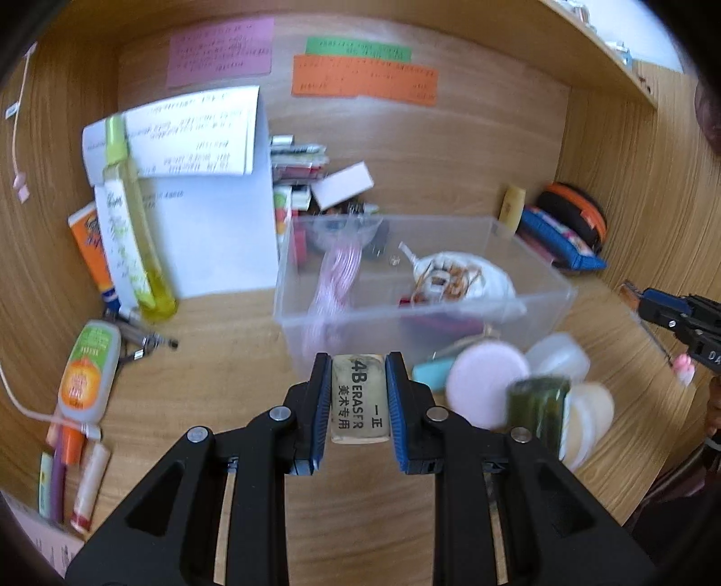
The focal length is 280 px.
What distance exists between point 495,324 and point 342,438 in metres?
0.157

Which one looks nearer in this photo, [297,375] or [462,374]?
[462,374]

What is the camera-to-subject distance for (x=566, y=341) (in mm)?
164

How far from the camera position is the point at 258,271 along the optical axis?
0.286 metres

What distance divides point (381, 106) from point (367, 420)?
14.82 inches

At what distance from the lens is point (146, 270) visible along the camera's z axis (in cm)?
20.9

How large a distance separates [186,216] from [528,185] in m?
0.565

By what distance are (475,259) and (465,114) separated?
10.68 inches

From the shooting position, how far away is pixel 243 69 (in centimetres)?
24.1

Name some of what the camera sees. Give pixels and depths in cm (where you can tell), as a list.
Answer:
- white bag (469,280): 22.8 cm
- tall yellow-green bottle (130,226): 17.6 cm
- clear plastic bin (419,307)
- wooden desk (235,383): 19.5 cm

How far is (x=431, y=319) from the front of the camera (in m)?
0.178

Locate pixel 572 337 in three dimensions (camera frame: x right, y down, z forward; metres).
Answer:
(0.252, 0.055, 0.254)

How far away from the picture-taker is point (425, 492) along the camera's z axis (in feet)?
0.449

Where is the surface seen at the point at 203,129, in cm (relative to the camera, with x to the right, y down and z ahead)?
(-11.8, -12.2, 15.7)

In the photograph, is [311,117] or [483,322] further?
[311,117]

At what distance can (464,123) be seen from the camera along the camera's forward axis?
0.355 metres

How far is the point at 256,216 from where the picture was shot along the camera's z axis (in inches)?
9.87

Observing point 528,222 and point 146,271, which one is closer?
point 146,271
